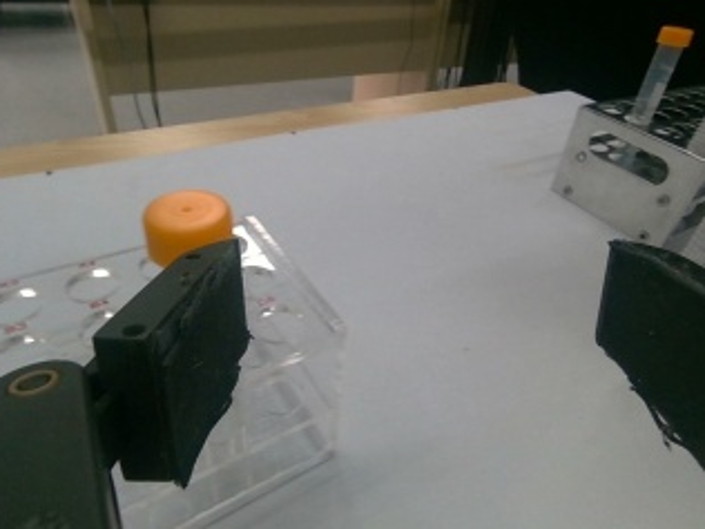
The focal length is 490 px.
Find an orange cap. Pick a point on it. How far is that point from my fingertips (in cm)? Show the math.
Where the fingertips would meet: pixel (413, 292), depth ≈ 11.4 cm
Orange cap: pixel (186, 217), depth ≈ 11.5 cm
Forward = object depth − fingertip depth = 11.5 − 11.4 = 0.1 cm
Right of the fingertips ≈ -5.4 cm
Down from the fingertips ≈ -1.8 cm
Total distance = √(forward² + right² + down²) = √(0.1² + (-5.4)² + (-1.8)²) = 5.7 cm
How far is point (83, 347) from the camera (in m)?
0.146
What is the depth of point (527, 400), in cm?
23.3
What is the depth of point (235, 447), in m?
0.170
